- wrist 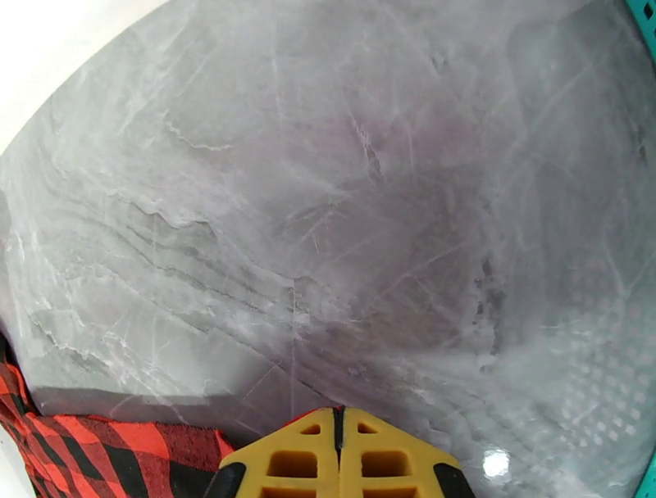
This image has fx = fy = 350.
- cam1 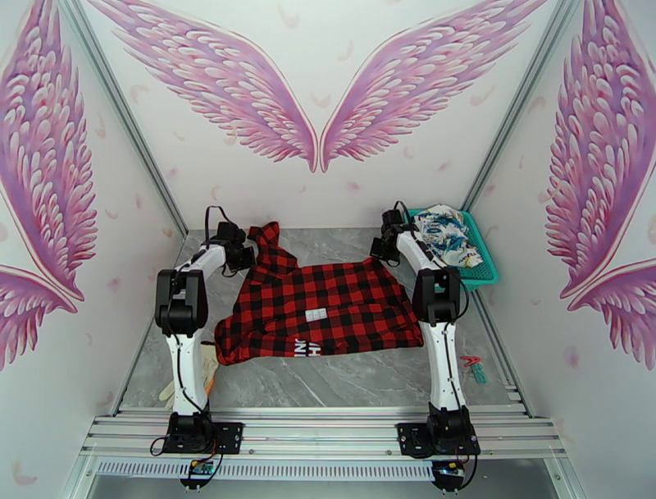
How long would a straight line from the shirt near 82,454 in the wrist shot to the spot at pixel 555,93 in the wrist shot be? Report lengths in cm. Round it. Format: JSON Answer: {"value_cm": 34}
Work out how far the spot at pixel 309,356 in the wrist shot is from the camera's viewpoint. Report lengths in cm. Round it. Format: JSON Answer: {"value_cm": 12}
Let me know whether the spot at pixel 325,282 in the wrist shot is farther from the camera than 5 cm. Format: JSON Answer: {"value": true}
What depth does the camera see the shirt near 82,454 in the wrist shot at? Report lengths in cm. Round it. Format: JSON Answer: {"value_cm": 16}
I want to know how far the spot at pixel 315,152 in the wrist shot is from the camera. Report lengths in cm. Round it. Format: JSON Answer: {"value_cm": 11}
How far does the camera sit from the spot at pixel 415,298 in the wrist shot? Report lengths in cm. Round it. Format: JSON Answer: {"value_cm": 11}
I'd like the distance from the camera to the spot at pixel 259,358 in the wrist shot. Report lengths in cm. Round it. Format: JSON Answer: {"value_cm": 12}
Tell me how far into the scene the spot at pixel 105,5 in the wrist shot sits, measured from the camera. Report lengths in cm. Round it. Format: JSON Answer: {"value_cm": 12}
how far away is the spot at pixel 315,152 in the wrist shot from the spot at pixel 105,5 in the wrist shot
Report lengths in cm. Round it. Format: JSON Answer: {"value_cm": 17}
